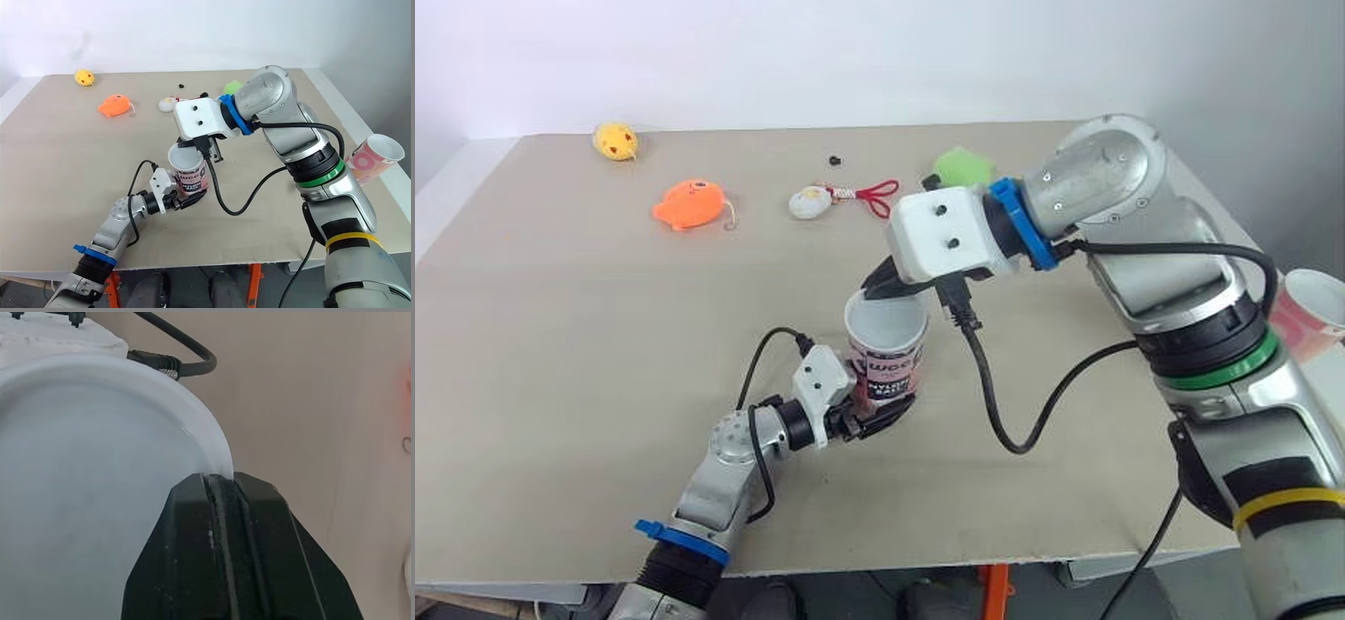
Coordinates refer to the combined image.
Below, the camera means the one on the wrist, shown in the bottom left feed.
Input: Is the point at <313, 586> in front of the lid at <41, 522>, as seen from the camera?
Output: Yes
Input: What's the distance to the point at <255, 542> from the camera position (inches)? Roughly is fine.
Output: About 3 in
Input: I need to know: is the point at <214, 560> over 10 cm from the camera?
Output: No
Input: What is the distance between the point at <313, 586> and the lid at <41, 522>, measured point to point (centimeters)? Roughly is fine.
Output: About 6 cm
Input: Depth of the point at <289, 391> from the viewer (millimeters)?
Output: About 345 mm
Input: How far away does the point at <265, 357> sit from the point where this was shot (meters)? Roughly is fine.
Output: About 0.34 m
